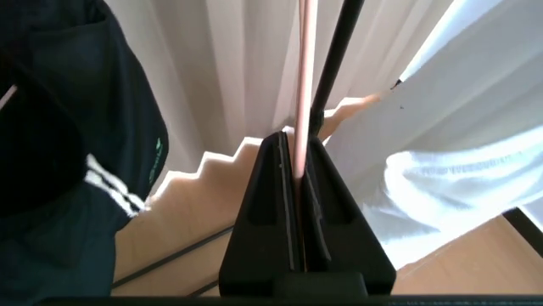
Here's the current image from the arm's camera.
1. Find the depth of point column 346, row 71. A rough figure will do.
The depth is 120 centimetres.
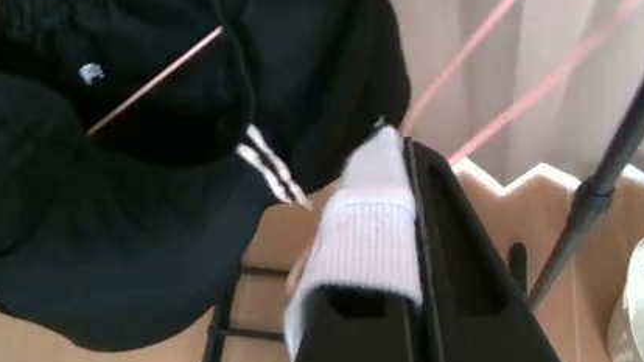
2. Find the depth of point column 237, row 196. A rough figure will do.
The depth is 52 centimetres.
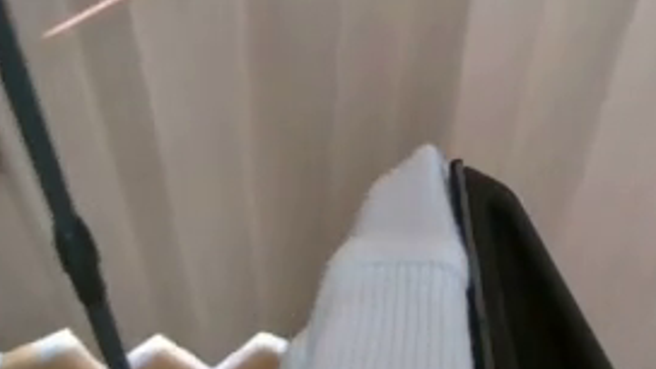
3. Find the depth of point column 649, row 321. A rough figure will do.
The depth is 130 centimetres.
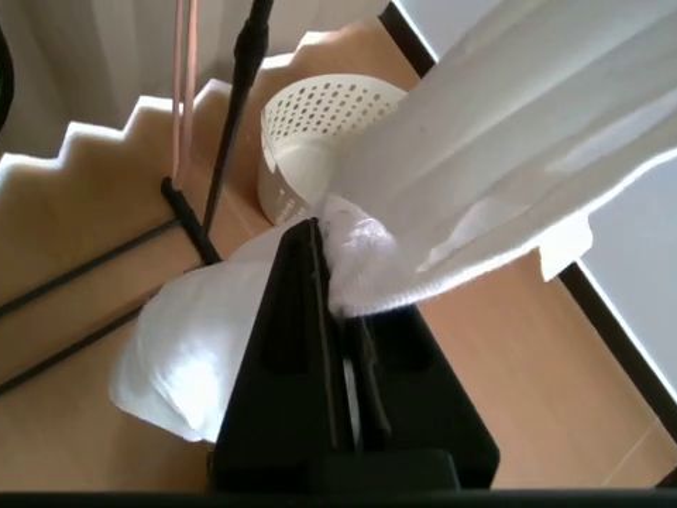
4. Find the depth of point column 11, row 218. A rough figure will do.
The depth is 104 centimetres.
